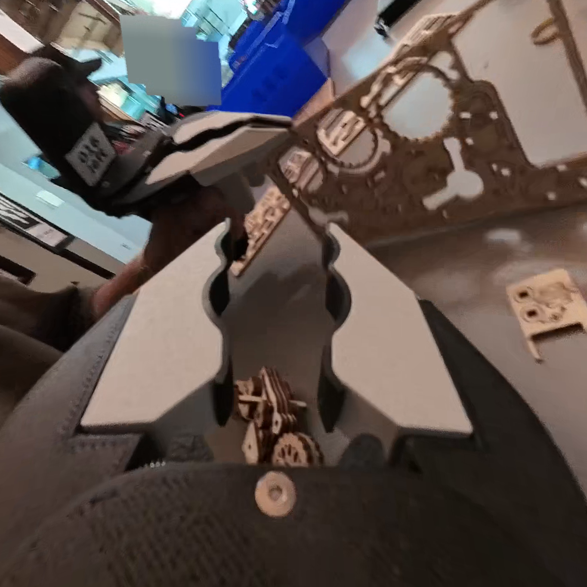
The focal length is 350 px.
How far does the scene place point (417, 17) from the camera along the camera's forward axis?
37.0 centimetres

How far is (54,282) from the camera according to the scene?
895 millimetres

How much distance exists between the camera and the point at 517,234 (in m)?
0.162

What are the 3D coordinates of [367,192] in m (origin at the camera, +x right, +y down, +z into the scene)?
(0.041, -0.058, 0.192)

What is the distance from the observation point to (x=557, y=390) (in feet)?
0.411

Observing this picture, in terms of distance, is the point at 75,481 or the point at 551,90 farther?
the point at 551,90

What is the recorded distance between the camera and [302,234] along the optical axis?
31.6 cm

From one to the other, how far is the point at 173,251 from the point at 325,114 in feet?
0.597

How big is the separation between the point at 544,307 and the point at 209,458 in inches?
5.31

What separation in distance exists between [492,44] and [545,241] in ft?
0.623

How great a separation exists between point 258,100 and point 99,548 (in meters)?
0.557

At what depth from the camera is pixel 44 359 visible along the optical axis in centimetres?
34.0

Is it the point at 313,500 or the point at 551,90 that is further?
the point at 551,90

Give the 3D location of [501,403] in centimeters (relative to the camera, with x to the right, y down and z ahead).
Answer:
(4.0, 2.0, 7.1)

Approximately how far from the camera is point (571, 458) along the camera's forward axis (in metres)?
0.116

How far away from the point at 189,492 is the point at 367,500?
2.6 centimetres

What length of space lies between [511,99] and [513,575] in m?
0.241

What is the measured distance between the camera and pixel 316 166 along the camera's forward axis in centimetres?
19.6

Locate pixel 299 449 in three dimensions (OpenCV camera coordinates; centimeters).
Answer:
(0.2, 6.8, 16.5)

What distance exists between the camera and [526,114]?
19.0 cm
